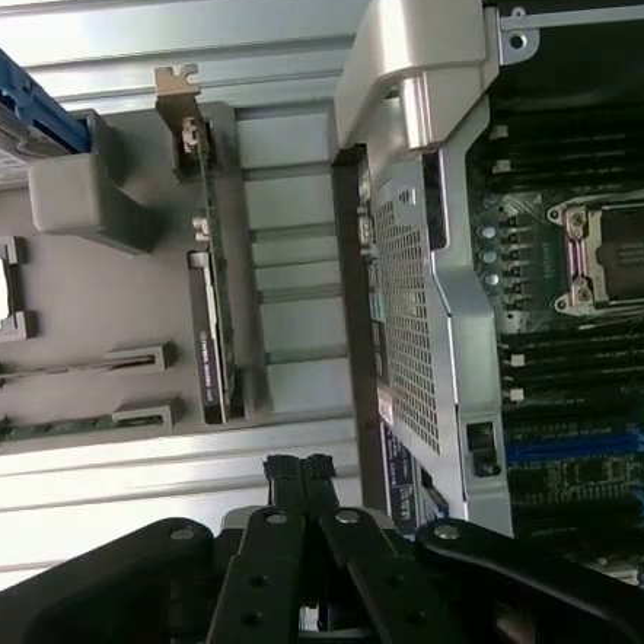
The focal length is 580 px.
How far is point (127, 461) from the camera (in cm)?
37.2
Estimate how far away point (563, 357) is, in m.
0.354
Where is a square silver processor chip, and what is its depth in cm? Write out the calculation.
Pixel: (633, 244)
Edge pixels: (627, 196), (635, 312)
Size in pixels = √((635 - 627)² + (312 - 196)²) = 116 px
True size ≈ 7.2 cm
Distance from the camera = focal length · true size / size in pixels = 580 · 7.2 / 116 = 36.0 cm
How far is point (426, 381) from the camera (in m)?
0.242
